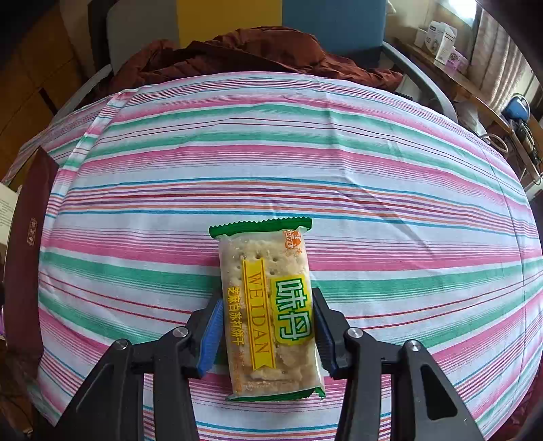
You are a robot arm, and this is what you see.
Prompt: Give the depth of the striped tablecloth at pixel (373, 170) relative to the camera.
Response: Around 164 mm

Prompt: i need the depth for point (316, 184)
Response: Around 157 mm

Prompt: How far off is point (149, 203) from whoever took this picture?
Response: Around 150 mm

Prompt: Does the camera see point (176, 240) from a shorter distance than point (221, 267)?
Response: No

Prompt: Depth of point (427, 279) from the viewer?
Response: Around 126 mm

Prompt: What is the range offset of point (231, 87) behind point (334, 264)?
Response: Around 81 mm

